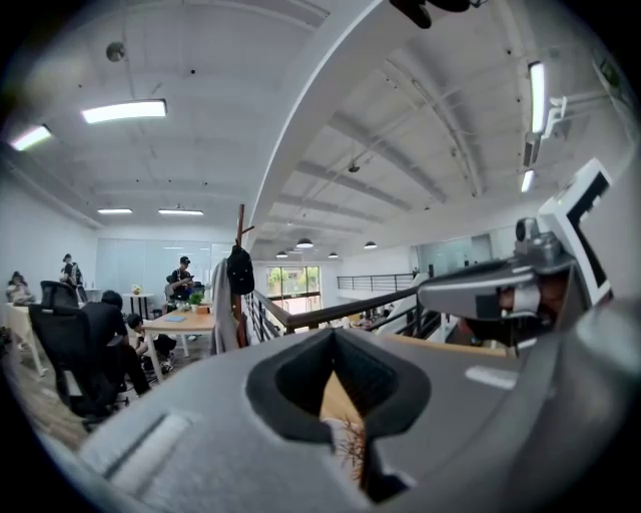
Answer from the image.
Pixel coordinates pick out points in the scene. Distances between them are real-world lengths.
The spot at pixel (267, 265) lies at a distance from the spot at pixel (446, 239) of about 6.86 m.
Along the camera's viewing axis, the spot at pixel (401, 226) is 5.78 m out.
The z-distance from the camera to the spot at pixel (267, 265) is 5.81 m.
Looking through the camera, the spot at pixel (300, 281) is about 6.10 m away.
The depth at the spot at pixel (299, 286) is 6.05 m.
The depth of the spot at pixel (307, 269) is 6.27 m.
The distance separating the spot at pixel (300, 281) and the spot at pixel (373, 234) is roughly 3.68 m.
